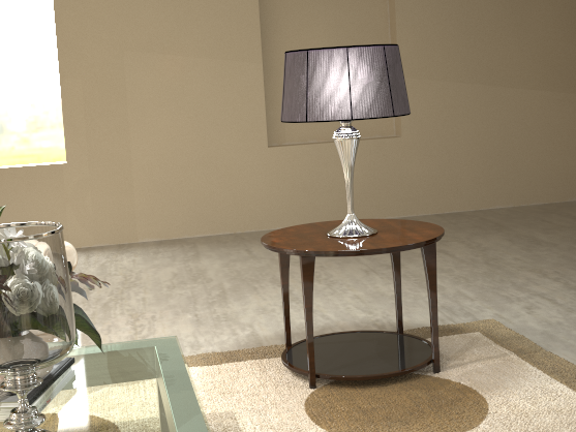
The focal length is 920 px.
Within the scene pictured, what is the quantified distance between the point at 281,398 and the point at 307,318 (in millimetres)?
281

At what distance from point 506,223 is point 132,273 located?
8.61 feet

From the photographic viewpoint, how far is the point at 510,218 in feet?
21.7

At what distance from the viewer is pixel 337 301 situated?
450 centimetres

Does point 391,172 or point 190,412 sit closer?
point 190,412

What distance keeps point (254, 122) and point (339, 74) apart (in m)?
3.57

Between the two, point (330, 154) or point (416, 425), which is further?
point (330, 154)

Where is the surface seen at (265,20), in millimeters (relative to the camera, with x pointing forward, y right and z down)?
(6706, -168, -1451)

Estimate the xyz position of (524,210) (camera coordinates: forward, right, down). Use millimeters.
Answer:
(6941, 1787, -45)

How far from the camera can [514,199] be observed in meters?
7.15

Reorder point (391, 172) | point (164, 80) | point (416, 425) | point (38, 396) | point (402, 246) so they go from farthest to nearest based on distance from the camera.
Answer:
1. point (391, 172)
2. point (164, 80)
3. point (402, 246)
4. point (416, 425)
5. point (38, 396)

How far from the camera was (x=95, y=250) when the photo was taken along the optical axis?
6.35 meters

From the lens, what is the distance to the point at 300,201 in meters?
6.79

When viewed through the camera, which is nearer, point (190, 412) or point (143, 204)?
point (190, 412)

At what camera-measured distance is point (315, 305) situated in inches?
175

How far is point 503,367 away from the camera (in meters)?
3.32

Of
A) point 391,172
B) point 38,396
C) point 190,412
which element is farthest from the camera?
point 391,172

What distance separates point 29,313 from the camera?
5.86 feet

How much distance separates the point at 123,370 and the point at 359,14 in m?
3.12

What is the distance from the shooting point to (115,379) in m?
6.47

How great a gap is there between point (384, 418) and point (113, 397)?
4018 mm

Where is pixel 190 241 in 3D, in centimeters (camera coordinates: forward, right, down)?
(648, -69, 18)

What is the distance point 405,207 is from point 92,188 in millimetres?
2336
